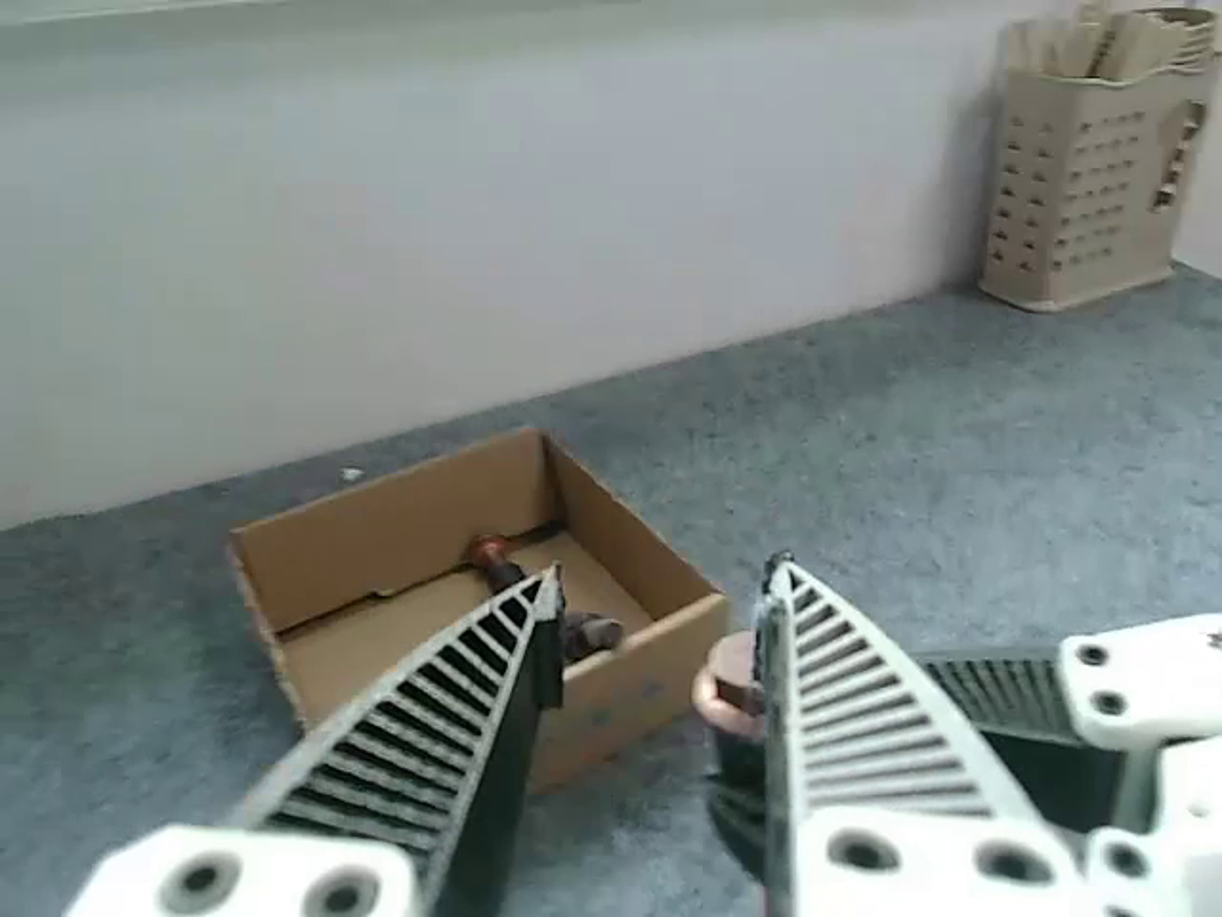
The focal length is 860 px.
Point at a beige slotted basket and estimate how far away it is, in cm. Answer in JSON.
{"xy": [1098, 161], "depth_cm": 58.0}
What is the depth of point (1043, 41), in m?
0.581
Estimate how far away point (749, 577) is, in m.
0.407
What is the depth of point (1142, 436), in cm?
49.2
